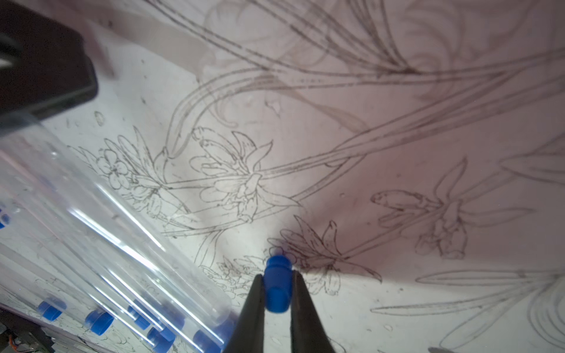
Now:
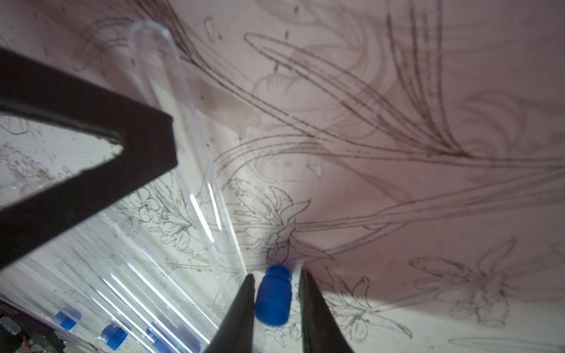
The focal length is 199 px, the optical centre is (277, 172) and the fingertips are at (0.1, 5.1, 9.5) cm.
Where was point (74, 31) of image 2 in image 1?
out of view
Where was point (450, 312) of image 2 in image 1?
[414, 249]
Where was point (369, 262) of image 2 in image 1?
[334, 203]
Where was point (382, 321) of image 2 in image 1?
[353, 268]
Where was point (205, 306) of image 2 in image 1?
[185, 276]
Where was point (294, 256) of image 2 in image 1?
[263, 207]
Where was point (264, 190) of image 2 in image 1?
[227, 136]
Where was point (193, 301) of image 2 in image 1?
[174, 272]
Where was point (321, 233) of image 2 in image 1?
[286, 177]
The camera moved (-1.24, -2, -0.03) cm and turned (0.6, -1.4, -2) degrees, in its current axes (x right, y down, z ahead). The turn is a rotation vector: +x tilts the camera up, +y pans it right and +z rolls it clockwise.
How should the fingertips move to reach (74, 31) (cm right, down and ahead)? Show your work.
Match in image 1: out of view, so can't triangulate
Depth: about 7.8 cm
Right of the camera: about -8.1 cm
Down from the camera: about -5.2 cm
From the fingertips = (right, down, depth) - fingertips = (-8.1, -5.2, 7.8) - (0.1, 5.1, 9.5) = (-8.2, -10.3, -1.7) cm
Between the fingers? no
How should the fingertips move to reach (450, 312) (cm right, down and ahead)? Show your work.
Match in image 1: (414, 249)
Lens distortion: small
With the camera's turn undone = (414, 249) rotated by (-0.6, 1.4, 2) degrees = (419, 258)
Shift in y = 258 - 312 = -54 px
Pixels from centre = 258 - 172 = 86 px
Depth = (focal length * move down - pixels from centre * move ahead) / shift = (199 * (-2) - 86 * (-0.03)) / (-54) = (-398 - (-2.58)) / (-54) = -395.42 / (-54) = 7.3 cm
Right of the camera: about 6.4 cm
Down from the camera: about 4.8 cm
From the fingertips = (right, down, depth) - fingertips = (6.4, 4.8, 7.3) - (0.1, 5.1, 9.5) = (6.3, -0.3, -2.2) cm
Between the fingers? no
